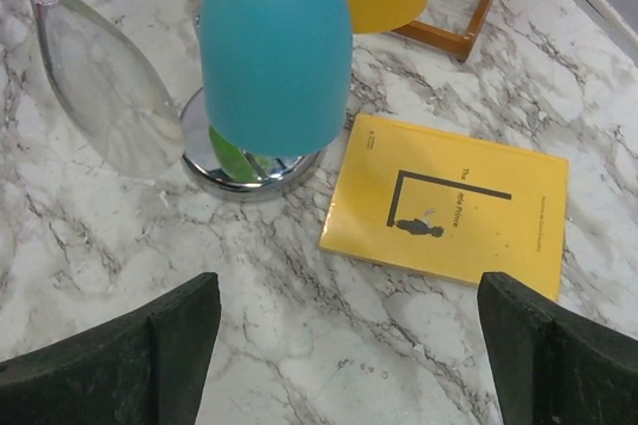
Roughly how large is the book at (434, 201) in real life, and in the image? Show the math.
Real size: about 21.7 cm
Opposite edges: (337, 180), (564, 231)
Apparent size = sqrt((564 - 337)^2 + (231 - 180)^2) = 233 px
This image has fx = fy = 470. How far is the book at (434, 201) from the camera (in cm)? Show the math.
Depth = focal length * real size / apparent size = 470 * 21.7 / 233 = 43.8 cm
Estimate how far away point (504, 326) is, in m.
0.123
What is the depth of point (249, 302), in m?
0.410
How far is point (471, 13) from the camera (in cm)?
55.3
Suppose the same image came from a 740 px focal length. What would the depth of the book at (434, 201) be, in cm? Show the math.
Depth = focal length * real size / apparent size = 740 * 21.7 / 233 = 68.9 cm
